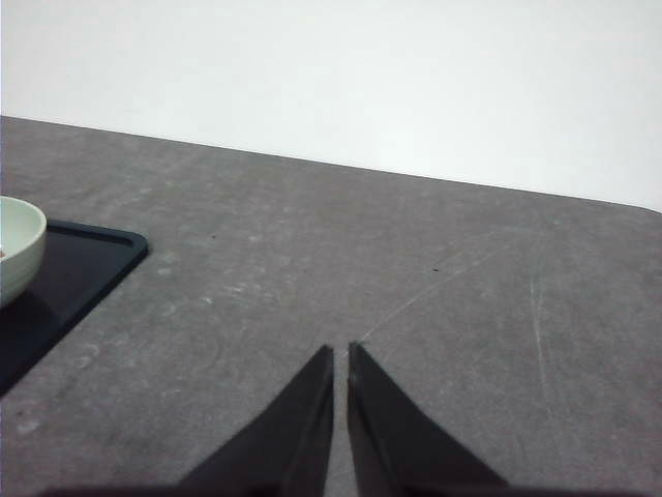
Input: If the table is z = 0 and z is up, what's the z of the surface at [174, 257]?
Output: around 0.0 inches
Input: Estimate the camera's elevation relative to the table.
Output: around 8.9 inches
